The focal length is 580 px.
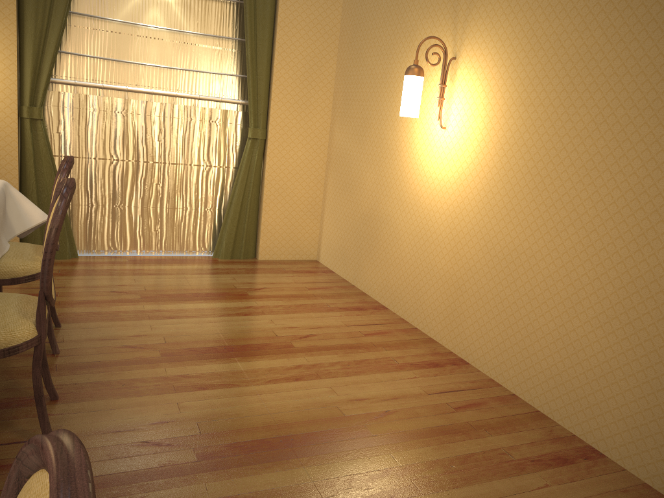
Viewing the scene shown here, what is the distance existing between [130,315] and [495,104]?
241cm

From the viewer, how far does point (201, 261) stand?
4.80 meters

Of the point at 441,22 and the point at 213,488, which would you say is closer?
the point at 213,488

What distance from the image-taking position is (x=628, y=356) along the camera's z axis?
2335 millimetres

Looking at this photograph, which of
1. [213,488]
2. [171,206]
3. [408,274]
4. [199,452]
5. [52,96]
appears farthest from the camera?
[171,206]

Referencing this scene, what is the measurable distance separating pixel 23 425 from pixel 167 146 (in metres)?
2.93

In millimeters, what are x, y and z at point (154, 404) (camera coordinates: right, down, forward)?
(-756, 662, 2452)

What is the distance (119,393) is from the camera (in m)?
2.51

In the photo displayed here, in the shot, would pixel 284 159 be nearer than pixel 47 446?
No

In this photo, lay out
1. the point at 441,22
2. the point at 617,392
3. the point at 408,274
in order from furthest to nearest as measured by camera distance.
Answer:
the point at 408,274, the point at 441,22, the point at 617,392

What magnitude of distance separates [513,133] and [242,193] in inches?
101

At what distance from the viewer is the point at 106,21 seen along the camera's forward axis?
4348 mm

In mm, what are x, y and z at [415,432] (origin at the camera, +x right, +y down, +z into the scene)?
(358, 784, 2451)

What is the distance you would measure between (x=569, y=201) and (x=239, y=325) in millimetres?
1959

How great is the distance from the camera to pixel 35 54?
4.03 meters

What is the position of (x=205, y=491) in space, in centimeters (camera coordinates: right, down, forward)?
(-43, 81, 193)

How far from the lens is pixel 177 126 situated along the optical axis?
4.69 m

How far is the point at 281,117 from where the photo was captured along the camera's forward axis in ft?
15.9

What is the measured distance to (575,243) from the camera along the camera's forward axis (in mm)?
2585

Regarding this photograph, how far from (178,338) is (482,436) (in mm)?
1672

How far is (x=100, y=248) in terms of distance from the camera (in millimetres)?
4664

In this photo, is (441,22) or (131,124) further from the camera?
(131,124)

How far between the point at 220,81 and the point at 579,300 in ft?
11.2
